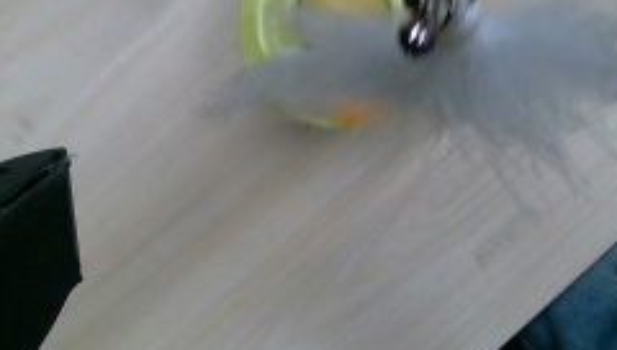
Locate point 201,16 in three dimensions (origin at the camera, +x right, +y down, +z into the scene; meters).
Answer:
(-0.053, -0.079, 0.273)

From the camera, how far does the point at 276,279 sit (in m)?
0.28

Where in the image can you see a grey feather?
[469,73]

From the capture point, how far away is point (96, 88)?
27.3 centimetres

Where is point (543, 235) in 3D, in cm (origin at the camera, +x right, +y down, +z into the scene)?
(11.4, 2.9, 27.5)

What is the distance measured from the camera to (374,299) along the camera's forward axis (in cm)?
27.5

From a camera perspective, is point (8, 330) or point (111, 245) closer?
point (8, 330)

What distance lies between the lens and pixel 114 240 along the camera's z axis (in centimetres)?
27.4

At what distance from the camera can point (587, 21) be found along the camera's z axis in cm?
27.2

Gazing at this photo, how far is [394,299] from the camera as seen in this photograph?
27.5 centimetres

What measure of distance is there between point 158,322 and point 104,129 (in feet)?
0.32

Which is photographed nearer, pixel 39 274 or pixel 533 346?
pixel 39 274

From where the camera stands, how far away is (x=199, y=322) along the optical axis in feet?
0.90

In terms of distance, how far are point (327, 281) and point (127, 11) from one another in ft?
0.55

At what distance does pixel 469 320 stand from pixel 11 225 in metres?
0.24

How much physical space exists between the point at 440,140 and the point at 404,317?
88mm

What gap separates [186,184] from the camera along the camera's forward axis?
27.4cm

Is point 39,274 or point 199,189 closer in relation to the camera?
point 39,274
